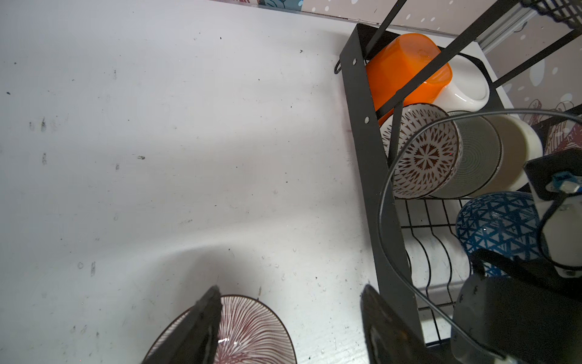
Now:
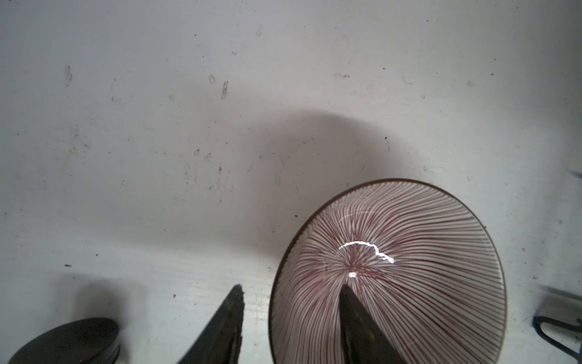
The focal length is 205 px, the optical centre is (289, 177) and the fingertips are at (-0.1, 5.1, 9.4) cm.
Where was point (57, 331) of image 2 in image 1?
out of view
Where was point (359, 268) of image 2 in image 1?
[227, 359]
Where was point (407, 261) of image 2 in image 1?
[258, 345]
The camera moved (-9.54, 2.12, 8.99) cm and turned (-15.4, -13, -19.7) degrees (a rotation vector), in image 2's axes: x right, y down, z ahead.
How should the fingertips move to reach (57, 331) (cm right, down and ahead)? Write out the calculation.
In image 1: out of view, so can't triangulate
Estimated depth ≈ 11.7 cm
Right of the camera ≈ -13.3 cm
Down from the camera ≈ 8.3 cm
Offset = (right, down, depth) - fingertips = (-13.3, 8.3, 11.7) - (-0.1, 5.1, 9.4) = (-13.2, 3.2, 2.3) cm
Between the fingers? no
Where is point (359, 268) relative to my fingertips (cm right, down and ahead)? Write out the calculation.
In image 1: (227, 359)
Lens distortion: small
Corrected for the turn = (227, 359) rotated by (15.4, 13, 19.7) degrees = (243, 255)
Parallax in x = 243 - 359 = -116 px
Pixels from centre = 243 - 289 = -46 px
Depth = (focal length · move right - pixels from centre · move ahead) / parallax = (205 · (-9.54) - (-46) · 8.99) / (-116) = (-1955.7 - (-413.54)) / (-116) = -1542.16 / (-116) = 13.3 cm
Right of the camera ≈ 4.6 cm
Down from the camera ≈ 5.6 cm
Offset = (right, down, depth) - fingertips = (4.6, 5.6, 13.3) - (-0.1, 5.1, 9.4) = (4.7, 0.5, 3.9) cm
Between the fingers? no
